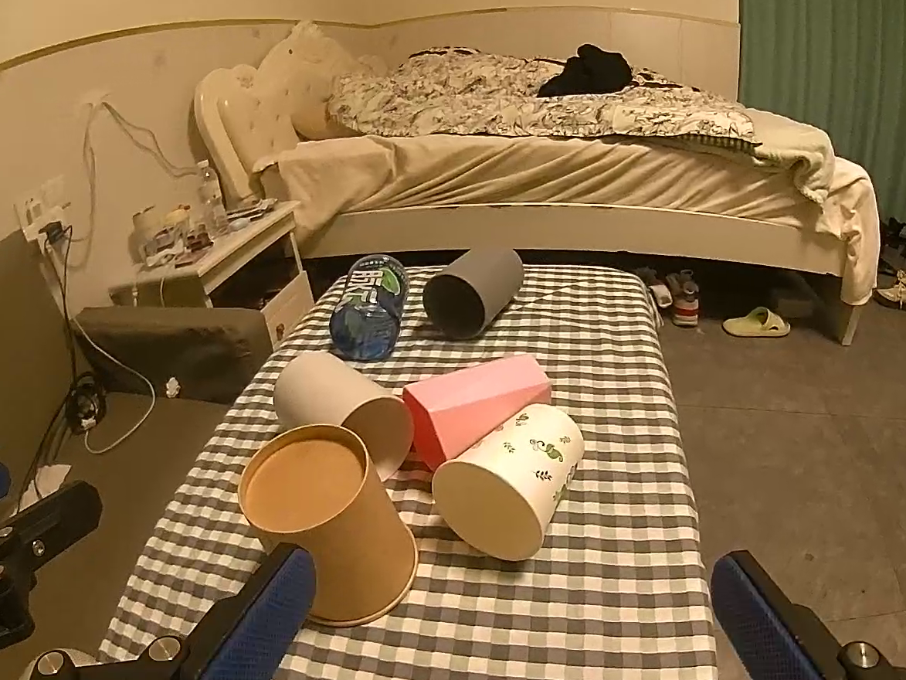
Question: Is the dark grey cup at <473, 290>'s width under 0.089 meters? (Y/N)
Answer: Y

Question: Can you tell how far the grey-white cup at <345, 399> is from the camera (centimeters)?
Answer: 28.9 centimeters

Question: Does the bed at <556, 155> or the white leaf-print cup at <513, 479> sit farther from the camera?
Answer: the bed

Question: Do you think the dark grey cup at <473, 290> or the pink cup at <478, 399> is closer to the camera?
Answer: the pink cup

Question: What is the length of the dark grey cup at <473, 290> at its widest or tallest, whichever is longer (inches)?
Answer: 4.6 inches

